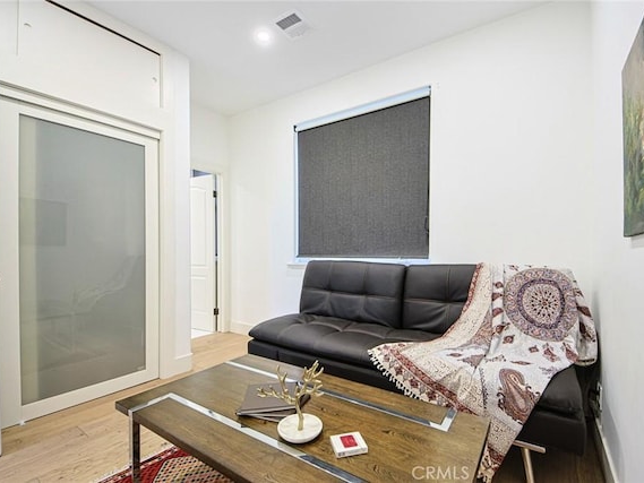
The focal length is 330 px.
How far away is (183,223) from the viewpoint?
9.60 ft

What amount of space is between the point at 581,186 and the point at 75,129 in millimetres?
3488

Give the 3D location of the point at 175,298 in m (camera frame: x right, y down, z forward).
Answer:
(-1.26, 0.49, 2.87)

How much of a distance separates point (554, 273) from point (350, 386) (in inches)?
57.6

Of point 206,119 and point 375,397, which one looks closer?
point 375,397

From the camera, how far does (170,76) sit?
2.85m

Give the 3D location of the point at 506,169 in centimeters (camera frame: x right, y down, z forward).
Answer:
(137, -54, 239)

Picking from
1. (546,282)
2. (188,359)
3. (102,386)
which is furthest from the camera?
(188,359)

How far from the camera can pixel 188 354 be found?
2947 millimetres

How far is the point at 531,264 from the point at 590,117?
103 centimetres

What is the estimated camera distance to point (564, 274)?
1.96 m

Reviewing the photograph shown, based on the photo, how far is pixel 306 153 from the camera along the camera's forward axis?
3.54 metres

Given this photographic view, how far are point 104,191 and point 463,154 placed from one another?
2.77 m

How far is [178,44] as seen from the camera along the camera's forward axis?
2800 mm

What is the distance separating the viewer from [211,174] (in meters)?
4.26

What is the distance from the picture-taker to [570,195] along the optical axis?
216 centimetres

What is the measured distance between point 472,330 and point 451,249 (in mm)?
778

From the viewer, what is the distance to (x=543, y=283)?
77.7 inches

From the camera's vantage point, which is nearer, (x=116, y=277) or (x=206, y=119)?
(x=116, y=277)

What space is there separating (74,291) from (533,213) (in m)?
3.29

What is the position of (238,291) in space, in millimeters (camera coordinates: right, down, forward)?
(-1053, 629, 4166)

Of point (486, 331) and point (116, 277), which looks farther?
point (116, 277)

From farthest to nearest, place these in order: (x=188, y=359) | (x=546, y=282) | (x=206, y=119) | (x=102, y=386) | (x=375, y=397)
(x=206, y=119) > (x=188, y=359) > (x=102, y=386) > (x=546, y=282) > (x=375, y=397)
